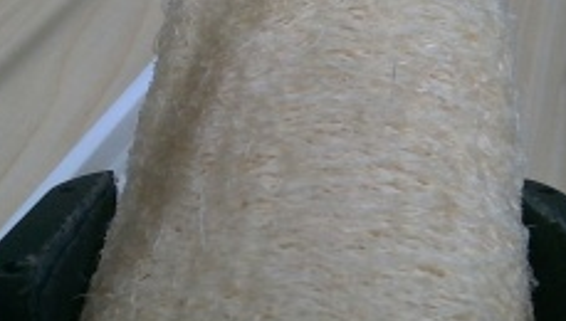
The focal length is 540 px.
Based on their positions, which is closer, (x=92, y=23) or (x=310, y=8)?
(x=310, y=8)

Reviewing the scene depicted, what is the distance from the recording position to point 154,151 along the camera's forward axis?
71 mm

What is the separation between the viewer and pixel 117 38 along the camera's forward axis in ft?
0.692

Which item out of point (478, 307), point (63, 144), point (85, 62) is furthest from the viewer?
point (85, 62)

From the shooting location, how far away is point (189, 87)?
2.86 inches

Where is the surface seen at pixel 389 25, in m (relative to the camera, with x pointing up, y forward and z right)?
(0.018, 0.073, 0.014)

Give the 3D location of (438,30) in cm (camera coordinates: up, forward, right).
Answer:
(1.8, 7.5, 2.1)

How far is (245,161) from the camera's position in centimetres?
6.3

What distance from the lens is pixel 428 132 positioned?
6.7 cm

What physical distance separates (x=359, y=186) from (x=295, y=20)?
0.025 m

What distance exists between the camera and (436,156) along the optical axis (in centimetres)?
6.6

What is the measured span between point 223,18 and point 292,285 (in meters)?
0.040

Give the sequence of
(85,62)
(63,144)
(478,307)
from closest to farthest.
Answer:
(478,307) < (63,144) < (85,62)

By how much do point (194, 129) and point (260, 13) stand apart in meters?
0.019

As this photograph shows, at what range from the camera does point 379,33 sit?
72 millimetres

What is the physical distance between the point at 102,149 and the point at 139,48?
5.8 centimetres

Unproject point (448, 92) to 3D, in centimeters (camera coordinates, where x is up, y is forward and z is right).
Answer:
(0.9, 7.1, 2.1)

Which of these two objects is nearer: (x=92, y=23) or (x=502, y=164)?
(x=502, y=164)

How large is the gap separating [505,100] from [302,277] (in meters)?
0.043

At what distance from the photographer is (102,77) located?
19.9cm

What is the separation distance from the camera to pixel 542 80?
212mm

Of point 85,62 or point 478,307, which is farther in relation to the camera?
point 85,62

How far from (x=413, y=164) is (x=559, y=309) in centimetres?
3.6
